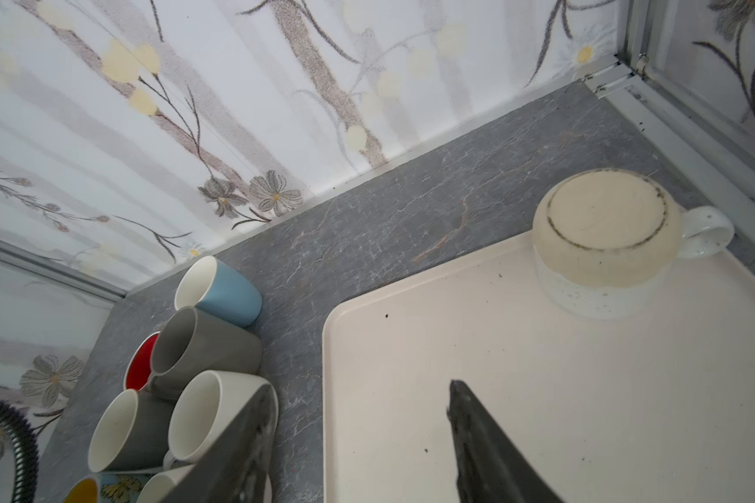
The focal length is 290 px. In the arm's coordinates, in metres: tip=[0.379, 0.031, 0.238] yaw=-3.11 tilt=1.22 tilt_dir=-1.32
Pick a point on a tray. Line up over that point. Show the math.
Tray: at (520, 366)
Going straight down, the gripper lands at: (496, 455)
Offset right in the picture ≈ 0.039 m
Offset up in the picture ≈ 0.061 m
Picture right, in the arm's axes = (cos(yaw), sin(yaw)) = (cos(-3.11), sin(-3.11)) = (-1.000, -0.032)
Picture up, in the arm's axes = (-sin(yaw), cos(yaw)) = (0.032, -1.000)
Move = offset right × picture right + offset up × picture up = 0.039 × (-1.000, -0.032) + 0.061 × (0.032, -1.000) = (-0.037, -0.062) m
Target = tip + move = (0.379, 0.031) + (-0.037, -0.062) = (0.342, -0.031) m
Length of the move = √((-0.037)² + (-0.062)²) = 0.072 m
Already lined up (within 0.02 m)? 0.072 ≥ 0.02, so no
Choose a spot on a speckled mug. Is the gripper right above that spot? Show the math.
Speckled mug: at (602, 244)
Going straight down, the gripper lands at: (496, 455)
Offset right in the picture ≈ 0.115 m
Offset up in the picture ≈ 0.097 m
Picture right, in the arm's axes = (cos(yaw), sin(yaw)) = (cos(-3.11), sin(-3.11)) = (-1.000, -0.032)
Picture up, in the arm's axes = (-sin(yaw), cos(yaw)) = (0.032, -1.000)
Move = offset right × picture right + offset up × picture up = 0.115 × (-1.000, -0.032) + 0.097 × (0.032, -1.000) = (-0.112, -0.101) m
Target = tip + move = (0.379, 0.031) + (-0.112, -0.101) = (0.267, -0.070) m
Length of the move = √((-0.112)² + (-0.101)²) = 0.151 m
Lined up (within 0.02 m)? 0.151 ≥ 0.02, so no
